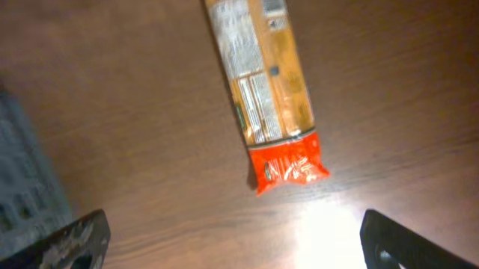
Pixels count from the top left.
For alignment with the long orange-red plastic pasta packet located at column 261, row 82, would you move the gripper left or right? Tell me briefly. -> My answer: right.
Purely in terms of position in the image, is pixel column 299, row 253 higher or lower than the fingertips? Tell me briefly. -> In the image, pixel column 299, row 253 appears lower than the fingertips.
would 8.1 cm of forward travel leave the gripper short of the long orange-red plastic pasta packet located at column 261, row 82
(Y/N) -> Y
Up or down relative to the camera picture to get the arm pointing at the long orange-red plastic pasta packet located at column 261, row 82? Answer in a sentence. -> Move up in the image.
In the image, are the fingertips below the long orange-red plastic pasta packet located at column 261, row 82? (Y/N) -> Y.
